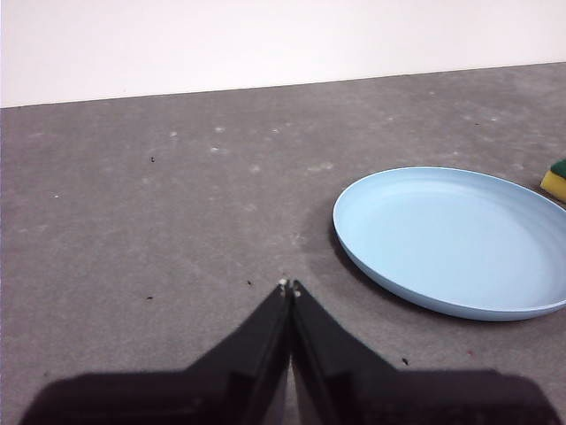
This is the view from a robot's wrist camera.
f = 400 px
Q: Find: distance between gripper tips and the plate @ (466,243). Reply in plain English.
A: About 251 millimeters from the plate.
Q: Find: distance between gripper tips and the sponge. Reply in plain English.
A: About 382 millimeters from the sponge.
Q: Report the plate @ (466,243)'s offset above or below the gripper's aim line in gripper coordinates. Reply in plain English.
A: The gripper should go 70 millimeters down.
